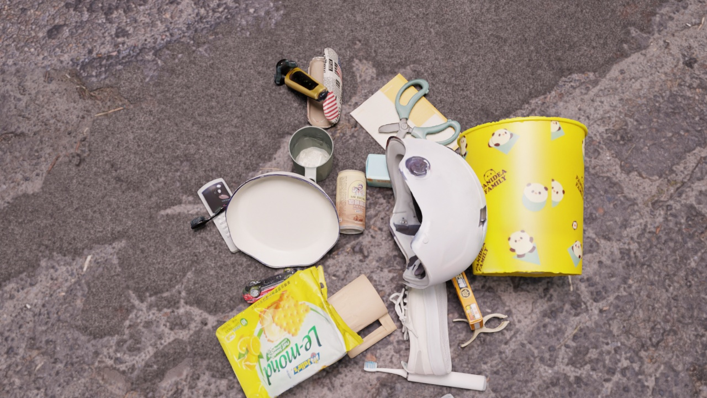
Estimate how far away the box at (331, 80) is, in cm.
103.9
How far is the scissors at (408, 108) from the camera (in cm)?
105.2
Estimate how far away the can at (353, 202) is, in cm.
98.7
